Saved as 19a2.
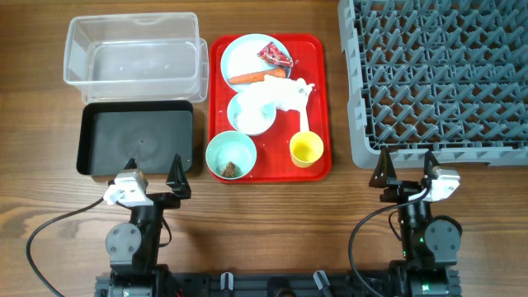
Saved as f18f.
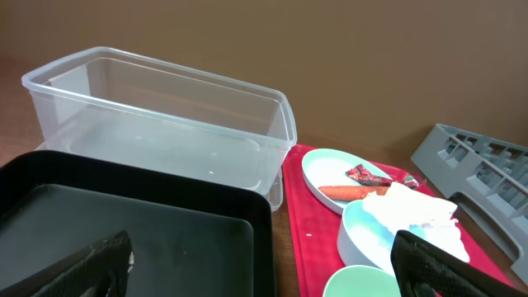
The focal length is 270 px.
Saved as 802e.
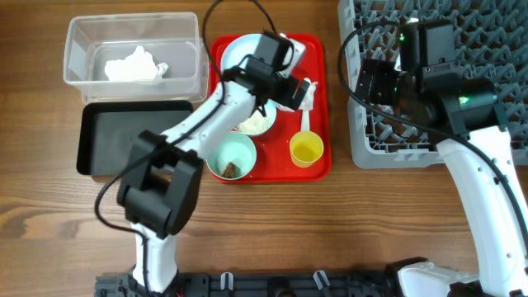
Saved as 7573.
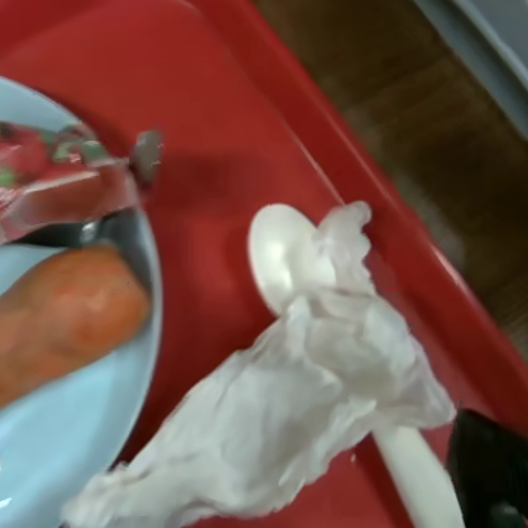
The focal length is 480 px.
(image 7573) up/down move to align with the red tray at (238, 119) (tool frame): 3.9 cm up
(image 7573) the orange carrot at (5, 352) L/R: Left
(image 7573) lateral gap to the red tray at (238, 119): 0.7 cm right
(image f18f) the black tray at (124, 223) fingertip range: 24.2 cm
